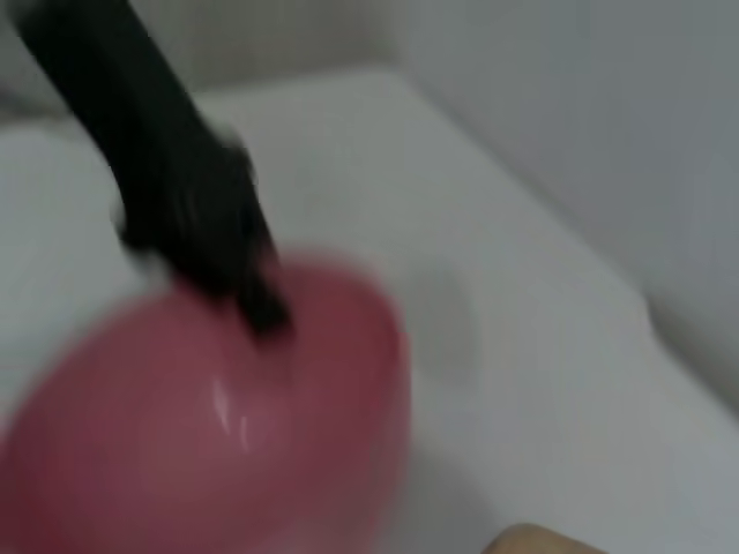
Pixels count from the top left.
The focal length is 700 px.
nearer item, the point at (551,227) vs the point at (536,354): point at (536,354)
the point at (663,272) camera range (cm): 47
camera depth of the point at (589,269) (cm): 52
nearest to cam (the point at (561,381)|the point at (591,499)): point at (591,499)
